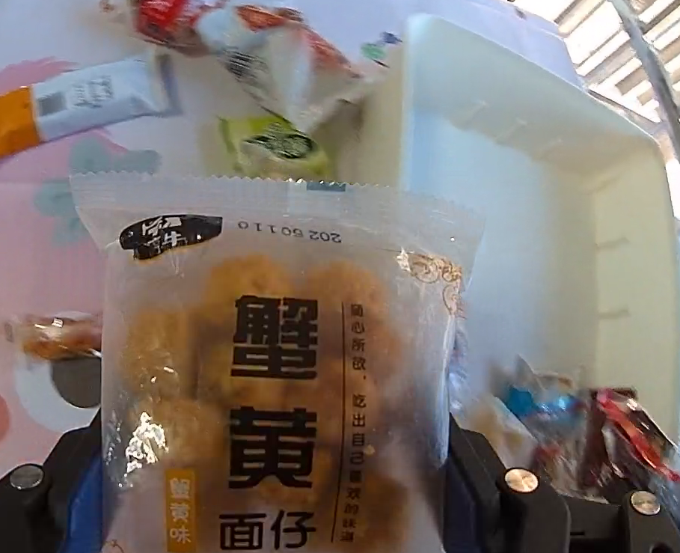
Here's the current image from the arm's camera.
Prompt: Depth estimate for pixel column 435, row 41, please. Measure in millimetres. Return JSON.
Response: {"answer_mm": 255}

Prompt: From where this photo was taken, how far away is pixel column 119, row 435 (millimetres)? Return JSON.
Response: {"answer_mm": 78}

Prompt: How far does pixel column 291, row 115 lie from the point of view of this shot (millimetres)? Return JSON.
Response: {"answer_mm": 248}

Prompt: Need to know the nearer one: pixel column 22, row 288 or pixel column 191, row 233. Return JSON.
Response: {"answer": "pixel column 191, row 233"}

